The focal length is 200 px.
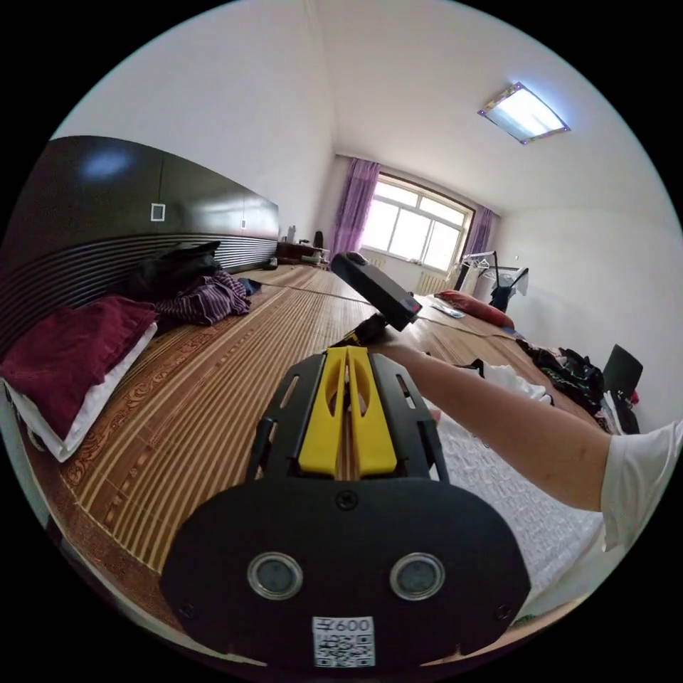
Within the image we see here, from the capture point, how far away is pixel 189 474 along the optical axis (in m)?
0.186

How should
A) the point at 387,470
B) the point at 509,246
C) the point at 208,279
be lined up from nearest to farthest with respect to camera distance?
1. the point at 387,470
2. the point at 208,279
3. the point at 509,246

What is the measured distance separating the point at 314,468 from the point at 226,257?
1783 mm

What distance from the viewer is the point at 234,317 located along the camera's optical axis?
25.07 inches

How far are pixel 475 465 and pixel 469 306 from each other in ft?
6.097

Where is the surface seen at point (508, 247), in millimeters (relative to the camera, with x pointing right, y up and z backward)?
(4221, 2590, -3767)

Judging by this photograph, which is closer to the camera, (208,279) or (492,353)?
(208,279)

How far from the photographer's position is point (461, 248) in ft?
15.834

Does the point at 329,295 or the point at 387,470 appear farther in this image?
the point at 329,295

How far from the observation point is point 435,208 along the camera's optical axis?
4.558 m

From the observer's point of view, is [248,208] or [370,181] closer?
[248,208]

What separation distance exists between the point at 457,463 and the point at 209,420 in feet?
1.489

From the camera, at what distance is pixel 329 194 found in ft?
13.990

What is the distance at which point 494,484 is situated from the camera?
26.6cm

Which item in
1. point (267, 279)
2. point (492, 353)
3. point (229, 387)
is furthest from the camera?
point (267, 279)

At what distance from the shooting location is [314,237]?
4.546 m

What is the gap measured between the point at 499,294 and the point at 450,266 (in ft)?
7.899

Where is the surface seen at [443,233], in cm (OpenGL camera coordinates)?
(281.4, 329.9, -479.7)

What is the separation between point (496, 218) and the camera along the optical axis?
13.629 feet

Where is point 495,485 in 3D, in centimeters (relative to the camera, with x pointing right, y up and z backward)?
(29.1, -26.7, -26.4)

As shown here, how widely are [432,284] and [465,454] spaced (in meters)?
5.662

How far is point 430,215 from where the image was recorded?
4611 mm

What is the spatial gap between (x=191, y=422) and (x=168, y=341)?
0.318 metres
